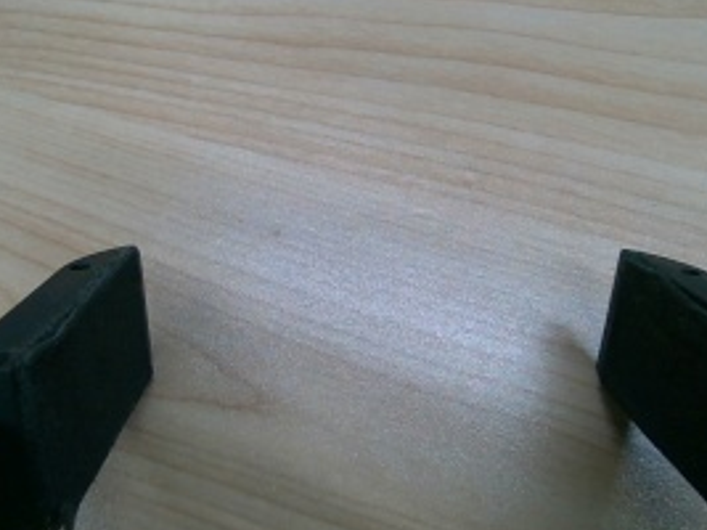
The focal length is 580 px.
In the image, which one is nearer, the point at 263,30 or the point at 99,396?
the point at 99,396

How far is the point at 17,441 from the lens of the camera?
59 millimetres

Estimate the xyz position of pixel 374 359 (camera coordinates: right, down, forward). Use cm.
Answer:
(0.4, 1.7, 10.3)

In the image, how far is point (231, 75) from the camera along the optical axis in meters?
0.132

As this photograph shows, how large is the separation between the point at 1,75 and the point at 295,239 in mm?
82

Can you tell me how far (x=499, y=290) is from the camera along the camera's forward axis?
11.0 centimetres

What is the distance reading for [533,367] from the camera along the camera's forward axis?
104mm

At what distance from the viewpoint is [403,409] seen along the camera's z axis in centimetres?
9.9

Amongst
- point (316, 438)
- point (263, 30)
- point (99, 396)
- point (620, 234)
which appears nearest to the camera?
point (99, 396)

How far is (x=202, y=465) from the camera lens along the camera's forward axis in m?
0.093

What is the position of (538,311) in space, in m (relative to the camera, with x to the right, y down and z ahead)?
(0.034, 0.009, 0.109)

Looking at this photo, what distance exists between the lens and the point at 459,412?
100mm

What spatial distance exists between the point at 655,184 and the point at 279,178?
0.258ft

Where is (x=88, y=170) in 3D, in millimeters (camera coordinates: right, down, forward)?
(-56, -20, 119)

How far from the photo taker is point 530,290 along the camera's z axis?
111 millimetres

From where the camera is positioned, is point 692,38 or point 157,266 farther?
point 692,38

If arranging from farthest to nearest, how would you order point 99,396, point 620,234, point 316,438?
point 620,234 > point 316,438 > point 99,396

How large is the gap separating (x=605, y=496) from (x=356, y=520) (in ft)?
0.133

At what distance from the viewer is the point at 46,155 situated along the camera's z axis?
12.0 centimetres

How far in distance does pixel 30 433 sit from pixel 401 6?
0.418 feet

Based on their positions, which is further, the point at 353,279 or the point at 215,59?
the point at 215,59

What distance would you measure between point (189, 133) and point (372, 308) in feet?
0.184

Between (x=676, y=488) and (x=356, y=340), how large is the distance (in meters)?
0.058
